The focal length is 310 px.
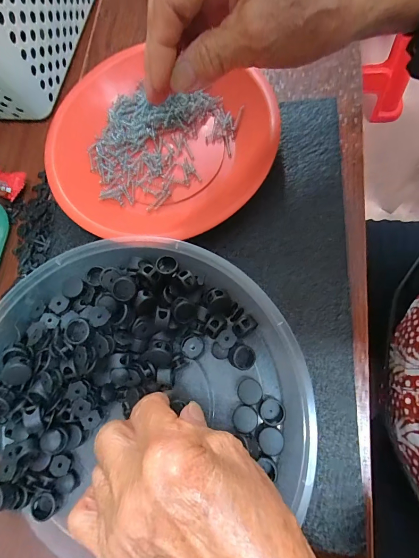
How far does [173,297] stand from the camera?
22.2cm

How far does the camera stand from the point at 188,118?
0.283m

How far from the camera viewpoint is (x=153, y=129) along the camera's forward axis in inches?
11.12

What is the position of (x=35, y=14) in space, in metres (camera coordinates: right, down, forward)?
(-0.153, -0.234, 0.275)

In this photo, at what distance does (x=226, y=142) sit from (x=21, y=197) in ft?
0.670

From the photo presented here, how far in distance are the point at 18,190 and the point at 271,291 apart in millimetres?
254

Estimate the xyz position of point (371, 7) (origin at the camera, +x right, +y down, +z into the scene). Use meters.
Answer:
(0.090, -0.151, 0.173)

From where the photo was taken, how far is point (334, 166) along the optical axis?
26.0 cm

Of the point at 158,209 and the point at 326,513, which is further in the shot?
the point at 158,209

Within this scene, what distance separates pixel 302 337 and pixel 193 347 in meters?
0.080

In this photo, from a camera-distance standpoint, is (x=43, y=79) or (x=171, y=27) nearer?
(x=171, y=27)

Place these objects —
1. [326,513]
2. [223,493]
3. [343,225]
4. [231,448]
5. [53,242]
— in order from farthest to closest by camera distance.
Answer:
[53,242] > [343,225] > [326,513] > [231,448] > [223,493]

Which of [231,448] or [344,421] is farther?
[344,421]

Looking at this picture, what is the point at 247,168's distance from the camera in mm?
256

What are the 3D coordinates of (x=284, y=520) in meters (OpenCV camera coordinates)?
(0.032, 0.103, 0.133)

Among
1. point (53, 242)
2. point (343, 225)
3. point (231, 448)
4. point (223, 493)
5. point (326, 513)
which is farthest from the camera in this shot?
point (53, 242)

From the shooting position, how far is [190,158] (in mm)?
276

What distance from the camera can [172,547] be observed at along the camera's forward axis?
0.408 ft

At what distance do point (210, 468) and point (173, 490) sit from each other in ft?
0.058

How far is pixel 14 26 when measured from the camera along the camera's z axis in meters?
0.255

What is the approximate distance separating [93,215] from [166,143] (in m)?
0.094

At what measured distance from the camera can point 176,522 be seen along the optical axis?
4.89 inches

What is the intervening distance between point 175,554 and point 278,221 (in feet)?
0.704
